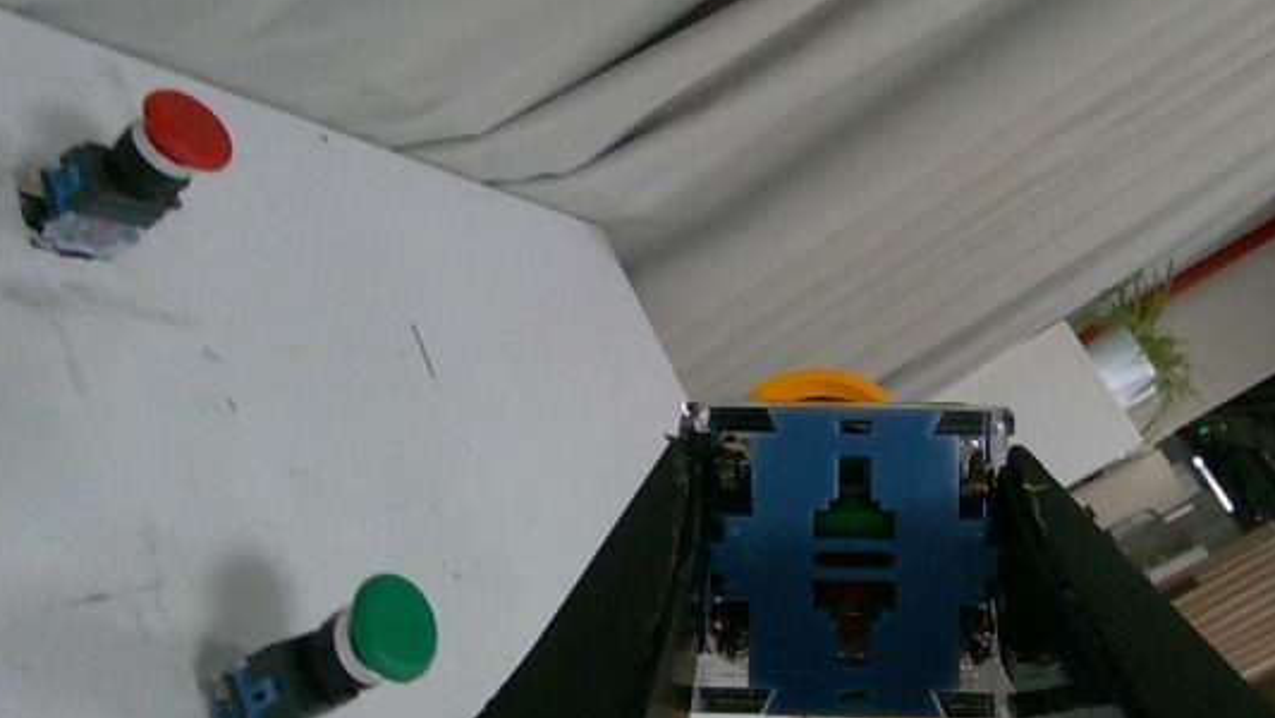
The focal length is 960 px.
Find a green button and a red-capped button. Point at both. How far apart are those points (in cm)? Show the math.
Green button: at (395, 635), depth ≈ 32.9 cm
Red-capped button: at (187, 132), depth ≈ 37.5 cm
Gap in the image plane ≈ 20.5 cm
Depth gap = 37.5 - 32.9 = 4.6 cm
Total distance = sqrt(gap in the image plane^2 + depth gap^2) = sqrt(20.5^2 + 4.6^2) = 21.0 cm
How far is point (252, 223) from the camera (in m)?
0.500
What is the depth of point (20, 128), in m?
0.401
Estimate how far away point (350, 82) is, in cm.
57.3
